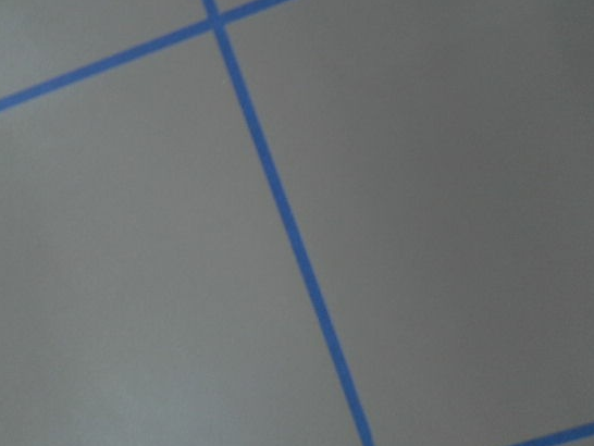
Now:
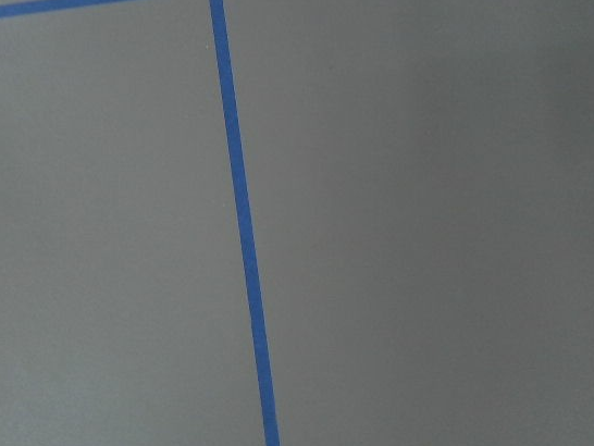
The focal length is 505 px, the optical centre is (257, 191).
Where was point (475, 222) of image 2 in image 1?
[535, 158]
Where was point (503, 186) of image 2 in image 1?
[557, 119]
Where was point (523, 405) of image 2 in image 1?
out of view
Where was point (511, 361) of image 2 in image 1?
[590, 284]
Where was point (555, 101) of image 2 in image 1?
out of view
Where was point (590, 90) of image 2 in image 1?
out of view
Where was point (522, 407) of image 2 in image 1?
out of view
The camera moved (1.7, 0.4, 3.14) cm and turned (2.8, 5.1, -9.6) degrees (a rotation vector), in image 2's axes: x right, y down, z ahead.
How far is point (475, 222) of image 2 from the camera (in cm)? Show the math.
In image 1: (535, 158)
Lens distortion: small
With the camera's turn undone = (535, 158) rotated by (-2.8, -5.1, 9.6) degrees = (479, 225)
Disparity in x = 479 - 475 = 4 px, too small to triangulate
Depth ≈ 36.9 cm
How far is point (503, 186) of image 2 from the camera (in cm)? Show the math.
In image 1: (557, 119)
Lens distortion: small
With the camera's turn undone = (557, 119) rotated by (-2.8, -5.1, 9.6) degrees = (504, 191)
Disparity in y = 191 - 186 = 5 px, too small to triangulate
Depth ≈ 37.0 cm
